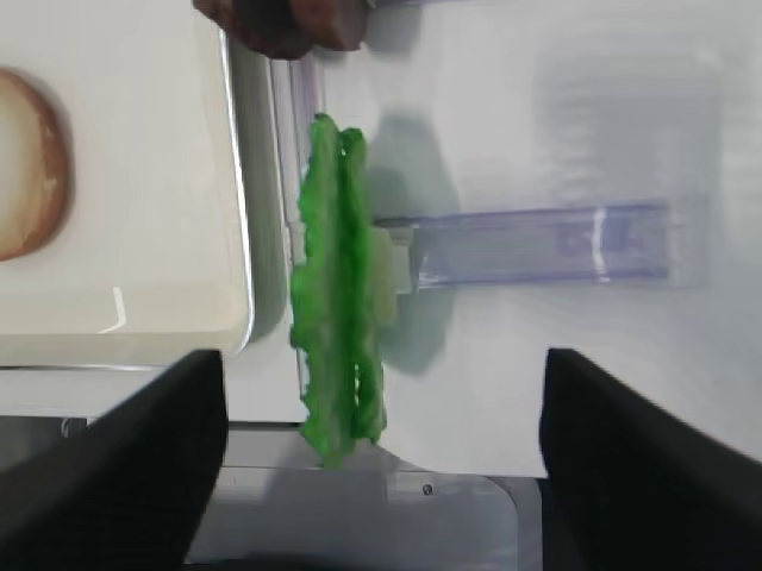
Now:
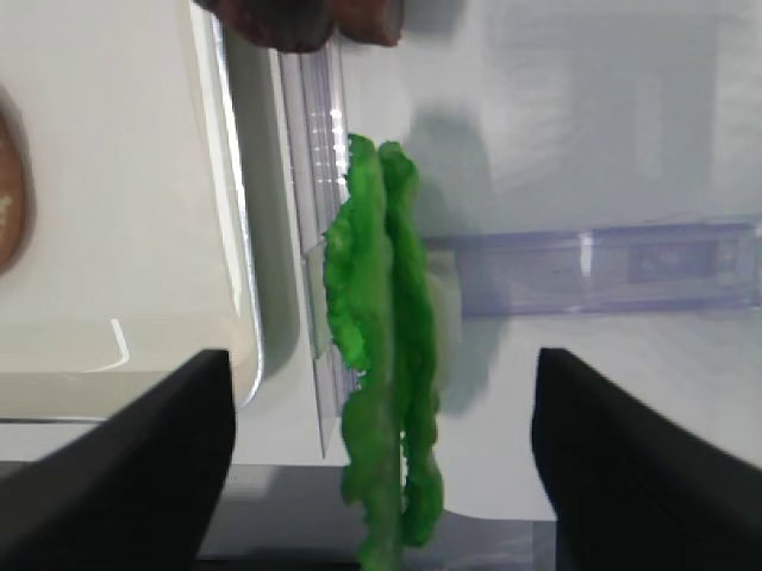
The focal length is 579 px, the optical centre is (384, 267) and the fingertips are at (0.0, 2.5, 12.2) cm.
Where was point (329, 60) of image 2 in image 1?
[312, 70]
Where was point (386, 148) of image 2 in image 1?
[348, 131]
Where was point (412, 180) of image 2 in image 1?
[360, 143]
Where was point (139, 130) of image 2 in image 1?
[160, 125]
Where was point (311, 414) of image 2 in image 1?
[295, 373]
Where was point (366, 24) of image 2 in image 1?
[324, 30]
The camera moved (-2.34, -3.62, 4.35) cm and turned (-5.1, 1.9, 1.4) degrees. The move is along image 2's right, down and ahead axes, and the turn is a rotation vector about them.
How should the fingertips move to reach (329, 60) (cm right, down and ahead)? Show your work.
In image 1: (312, 70)
Lens distortion: small
With the camera's turn undone = (312, 70) rotated by (5.1, -1.9, -1.4) degrees = (284, 12)
Shift in y = 12 - 60 = -48 px
Pixels from centre = 12 - 267 = -255 px
Depth = (focal length × move down - pixels from centre × move ahead) / shift = (579 × (-3.62) - (-255) × 4.35) / (-48) = (-2095.98 - (-1109.25)) / (-48) = -986.73 / (-48) = 20.6 cm
Right of the camera = (x - centre x) × depth / focal length = (329 - 384) × 20.6 / 579 = -2.0 cm
Down from the camera = (y - centre y) × depth / focal length = (60 - 267) × 20.6 / 579 = -7.4 cm
Offset = (right, down, depth) - fingertips = (-2.0, -7.4, 20.6) - (0.0, 2.5, 12.2) = (-2.0, -9.9, 8.4) cm
If I closed now, would that point be between the fingertips? no
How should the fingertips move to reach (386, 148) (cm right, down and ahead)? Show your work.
In image 1: (348, 131)
Lens distortion: small
With the camera's turn undone = (348, 131) rotated by (5.1, -1.9, -1.4) degrees = (323, 76)
Shift in y = 76 - 148 = -72 px
Pixels from centre = 76 - 267 = -191 px
Depth = (focal length × move down - pixels from centre × move ahead) / shift = (579 × (-3.62) - (-191) × 4.35) / (-72) = (-2095.98 - (-830.85)) / (-72) = -1265.13 / (-72) = 17.6 cm
Right of the camera = (x - centre x) × depth / focal length = (386 - 384) × 17.6 / 579 = 0.1 cm
Down from the camera = (y - centre y) × depth / focal length = (148 - 267) × 17.6 / 579 = -3.6 cm
Offset = (right, down, depth) - fingertips = (0.1, -3.6, 17.6) - (0.0, 2.5, 12.2) = (0.1, -6.1, 5.4) cm
If I closed now, would that point be between the fingertips? no
